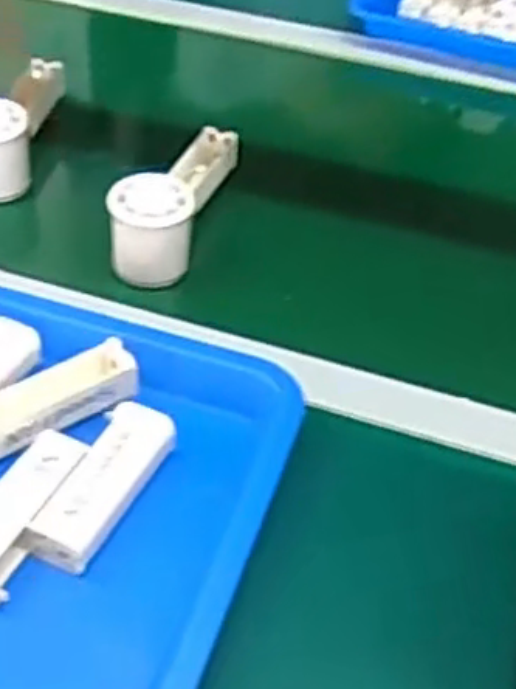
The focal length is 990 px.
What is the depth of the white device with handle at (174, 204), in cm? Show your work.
Edge pixels: (207, 126), (132, 286)
Real span: about 12.7 cm
Span in the image = sqrt((207 - 132)^2 + (286 - 126)^2) = 177 px
Distance = focal length * real span / span in the image = 990 * 12.7 / 177 = 71.0 cm
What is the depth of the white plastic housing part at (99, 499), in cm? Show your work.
Edge pixels: (155, 410), (46, 561)
Real span: about 9.9 cm
Span in the image = sqrt((155 - 46)^2 + (561 - 410)^2) = 186 px
Distance = focal length * real span / span in the image = 990 * 9.9 / 186 = 52.7 cm
